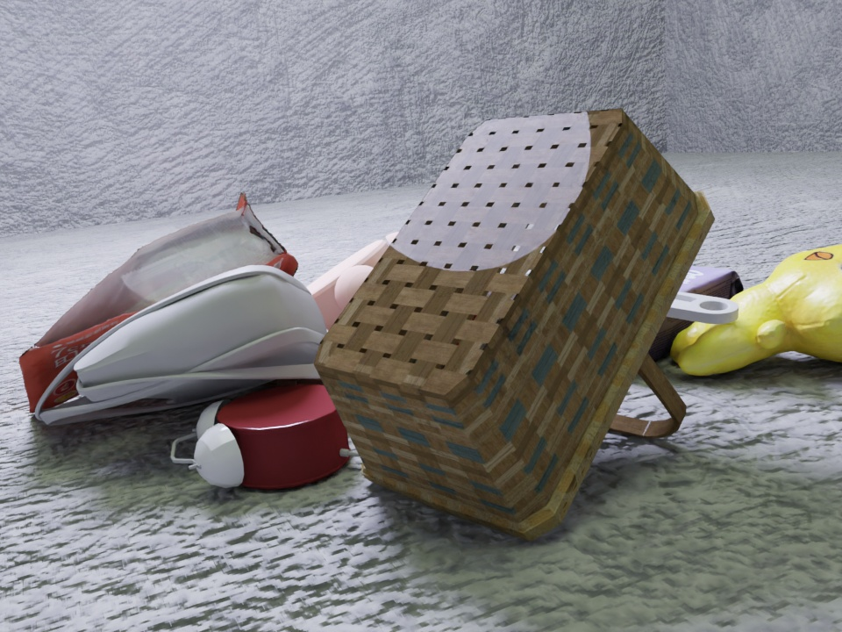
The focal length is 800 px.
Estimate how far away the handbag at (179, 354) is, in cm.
62.5
